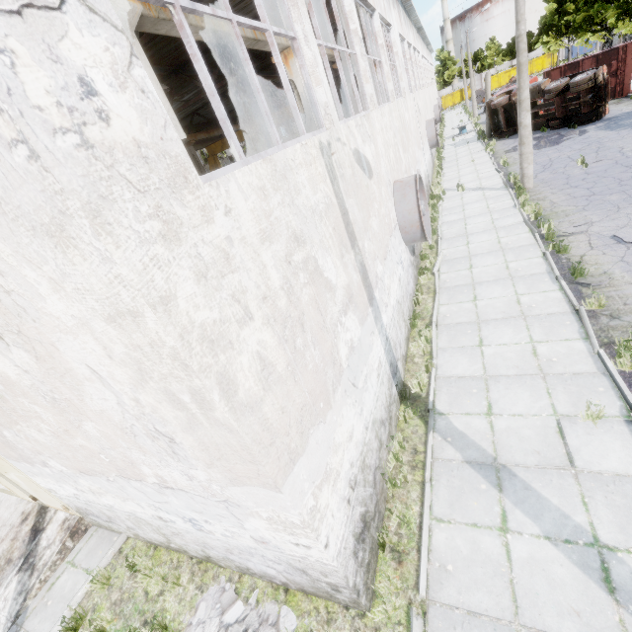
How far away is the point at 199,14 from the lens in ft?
9.61

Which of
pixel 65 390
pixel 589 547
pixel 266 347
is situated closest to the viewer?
pixel 266 347

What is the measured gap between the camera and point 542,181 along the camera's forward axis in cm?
1458

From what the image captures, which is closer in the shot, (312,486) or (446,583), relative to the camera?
(312,486)

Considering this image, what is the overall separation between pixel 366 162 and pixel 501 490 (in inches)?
258

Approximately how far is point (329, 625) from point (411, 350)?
5600 millimetres

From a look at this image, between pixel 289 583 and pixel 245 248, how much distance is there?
15.7 ft

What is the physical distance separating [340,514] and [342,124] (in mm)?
6068

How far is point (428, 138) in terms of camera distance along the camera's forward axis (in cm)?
2283

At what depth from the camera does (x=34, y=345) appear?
8.86 feet

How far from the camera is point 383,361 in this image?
613cm

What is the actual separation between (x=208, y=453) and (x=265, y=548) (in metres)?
2.05

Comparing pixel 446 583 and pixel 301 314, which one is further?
pixel 446 583

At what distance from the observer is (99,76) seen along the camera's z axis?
70.7 inches

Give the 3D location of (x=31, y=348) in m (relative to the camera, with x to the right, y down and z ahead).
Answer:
(-2.48, 0.28, 2.75)

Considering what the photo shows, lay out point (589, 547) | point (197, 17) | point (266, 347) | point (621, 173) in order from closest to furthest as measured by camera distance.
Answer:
point (266, 347) < point (589, 547) < point (197, 17) < point (621, 173)

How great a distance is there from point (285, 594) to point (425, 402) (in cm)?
410

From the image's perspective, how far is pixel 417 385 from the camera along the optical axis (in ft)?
22.7

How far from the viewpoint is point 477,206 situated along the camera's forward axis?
48.6 ft

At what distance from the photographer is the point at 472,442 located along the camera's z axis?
18.3ft

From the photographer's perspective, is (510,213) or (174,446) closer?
(174,446)

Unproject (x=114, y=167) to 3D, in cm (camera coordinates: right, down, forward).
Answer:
(-116, -85, 181)

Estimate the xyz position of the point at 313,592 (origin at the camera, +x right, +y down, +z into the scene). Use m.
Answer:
(-0.03, 3.91, 4.46)
